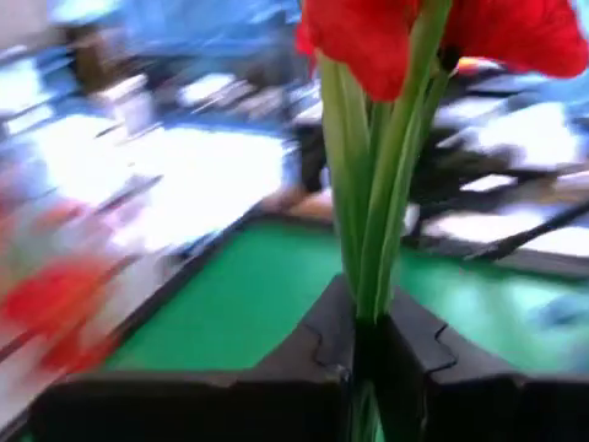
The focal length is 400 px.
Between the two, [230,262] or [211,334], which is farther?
[230,262]

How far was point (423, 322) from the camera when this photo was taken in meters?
0.073

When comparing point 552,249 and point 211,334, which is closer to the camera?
point 211,334

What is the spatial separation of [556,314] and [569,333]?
0.038 metres

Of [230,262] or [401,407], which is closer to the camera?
[401,407]

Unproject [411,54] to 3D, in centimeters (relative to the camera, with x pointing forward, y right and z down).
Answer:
(7.9, 2.4, -3.4)

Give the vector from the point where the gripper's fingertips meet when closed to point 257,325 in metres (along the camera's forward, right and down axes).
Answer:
(0.496, -0.074, 0.138)

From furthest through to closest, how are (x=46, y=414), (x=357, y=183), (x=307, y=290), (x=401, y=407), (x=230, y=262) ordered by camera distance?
1. (x=230, y=262)
2. (x=307, y=290)
3. (x=357, y=183)
4. (x=401, y=407)
5. (x=46, y=414)

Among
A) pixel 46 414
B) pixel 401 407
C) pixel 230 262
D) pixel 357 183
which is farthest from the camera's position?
pixel 230 262

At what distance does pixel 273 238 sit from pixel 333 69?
0.734m

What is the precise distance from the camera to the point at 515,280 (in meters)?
0.650

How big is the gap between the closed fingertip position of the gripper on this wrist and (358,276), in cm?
1.7

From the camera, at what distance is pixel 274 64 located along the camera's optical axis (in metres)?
2.356

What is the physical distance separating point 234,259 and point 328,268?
17.8 cm

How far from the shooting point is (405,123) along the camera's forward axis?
0.082 m

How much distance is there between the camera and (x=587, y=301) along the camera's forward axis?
59.4cm

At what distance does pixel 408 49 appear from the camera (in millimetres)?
78

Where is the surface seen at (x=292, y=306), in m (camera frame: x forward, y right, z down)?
(0.637, -0.002, 0.137)

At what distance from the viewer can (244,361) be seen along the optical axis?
54.7 centimetres

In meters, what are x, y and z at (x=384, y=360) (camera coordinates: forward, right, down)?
(0.079, 0.018, 0.028)

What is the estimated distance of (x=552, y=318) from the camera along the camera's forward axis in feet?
1.866

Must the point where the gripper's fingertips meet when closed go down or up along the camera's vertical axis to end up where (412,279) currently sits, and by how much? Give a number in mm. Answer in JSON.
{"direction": "down", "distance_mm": 81}

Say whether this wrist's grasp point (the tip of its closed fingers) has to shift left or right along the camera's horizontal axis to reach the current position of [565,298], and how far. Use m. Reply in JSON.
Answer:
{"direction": "right", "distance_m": 0.416}

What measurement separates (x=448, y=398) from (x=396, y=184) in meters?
0.047

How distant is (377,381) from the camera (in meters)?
0.085

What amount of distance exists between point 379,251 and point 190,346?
1.787 feet
